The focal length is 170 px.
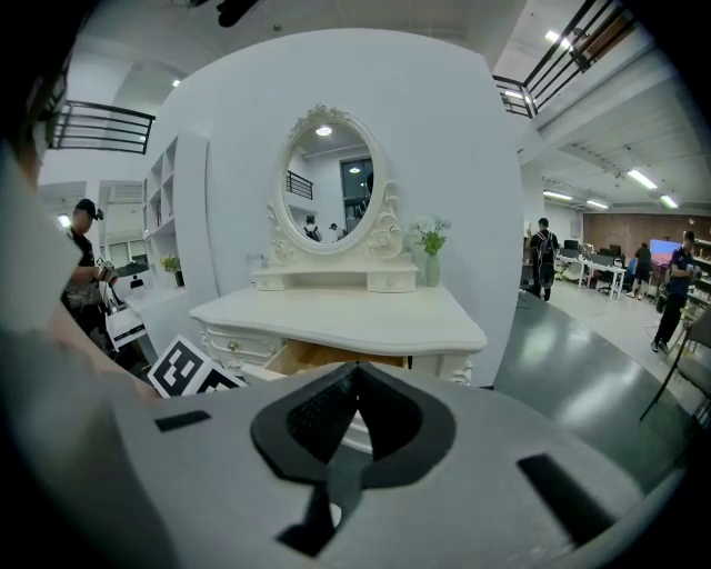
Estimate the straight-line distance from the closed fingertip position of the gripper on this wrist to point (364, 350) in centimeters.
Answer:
22.9

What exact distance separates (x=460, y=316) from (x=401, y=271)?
0.800ft

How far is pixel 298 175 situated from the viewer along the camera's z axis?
71.9 centimetres

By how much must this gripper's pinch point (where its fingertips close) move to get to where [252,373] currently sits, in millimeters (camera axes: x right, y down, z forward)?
(-203, 133, 168)

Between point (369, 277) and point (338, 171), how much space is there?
1.657 feet

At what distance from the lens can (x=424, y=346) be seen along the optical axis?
0.965ft

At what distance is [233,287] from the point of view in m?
1.01

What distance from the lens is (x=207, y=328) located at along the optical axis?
476mm

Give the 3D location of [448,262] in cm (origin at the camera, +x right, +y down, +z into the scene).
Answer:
(37.7, -7.5, 65.4)

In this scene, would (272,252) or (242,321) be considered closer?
(242,321)

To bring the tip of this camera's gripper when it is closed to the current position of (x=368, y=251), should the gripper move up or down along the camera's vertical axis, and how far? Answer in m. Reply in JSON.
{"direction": "up", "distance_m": 0.174}

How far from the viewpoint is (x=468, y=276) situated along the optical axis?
64.7 centimetres

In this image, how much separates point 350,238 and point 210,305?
2.211 ft

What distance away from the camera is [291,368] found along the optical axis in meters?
0.41

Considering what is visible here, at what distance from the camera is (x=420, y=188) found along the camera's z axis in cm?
60.2

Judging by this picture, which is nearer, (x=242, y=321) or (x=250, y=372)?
(x=250, y=372)

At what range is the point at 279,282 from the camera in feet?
2.30

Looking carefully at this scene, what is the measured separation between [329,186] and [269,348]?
0.70 meters

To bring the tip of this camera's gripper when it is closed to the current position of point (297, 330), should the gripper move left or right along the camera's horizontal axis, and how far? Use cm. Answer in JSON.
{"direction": "left", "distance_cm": 13.9}

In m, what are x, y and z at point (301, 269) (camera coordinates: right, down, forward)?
(-0.245, -0.048, 0.697)

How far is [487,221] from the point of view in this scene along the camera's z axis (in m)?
0.58

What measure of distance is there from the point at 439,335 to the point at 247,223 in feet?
3.53

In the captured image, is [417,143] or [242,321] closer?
[242,321]

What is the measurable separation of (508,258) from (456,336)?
1.936 feet

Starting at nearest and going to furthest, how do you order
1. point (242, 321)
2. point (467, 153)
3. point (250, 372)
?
point (250, 372), point (242, 321), point (467, 153)

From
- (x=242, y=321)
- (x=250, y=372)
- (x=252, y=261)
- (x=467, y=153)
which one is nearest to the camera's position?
(x=250, y=372)

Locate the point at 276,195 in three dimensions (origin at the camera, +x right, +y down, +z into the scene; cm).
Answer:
(-40.6, -42.1, 72.2)
